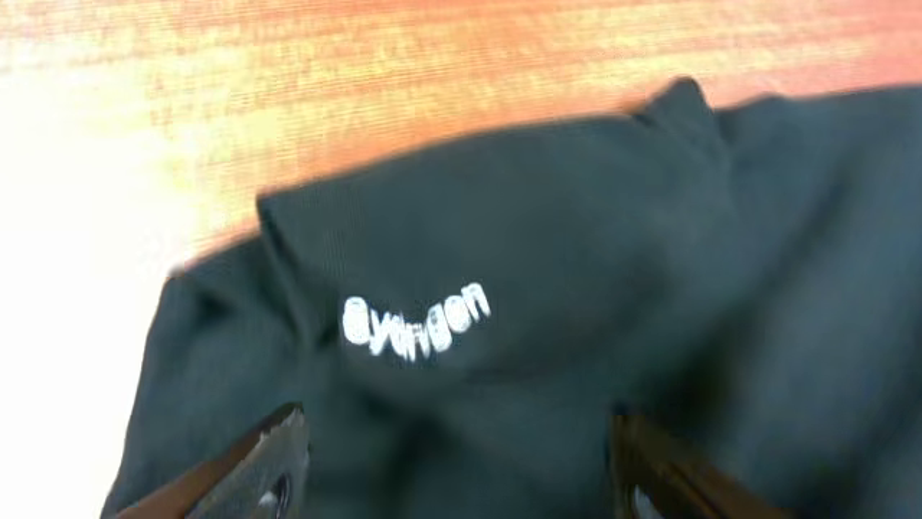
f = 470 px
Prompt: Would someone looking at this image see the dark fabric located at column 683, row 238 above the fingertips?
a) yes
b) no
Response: a

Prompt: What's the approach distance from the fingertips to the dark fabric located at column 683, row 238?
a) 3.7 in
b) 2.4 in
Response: a

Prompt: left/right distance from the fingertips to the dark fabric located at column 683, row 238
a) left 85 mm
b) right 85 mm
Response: b

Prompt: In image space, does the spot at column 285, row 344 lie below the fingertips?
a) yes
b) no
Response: b

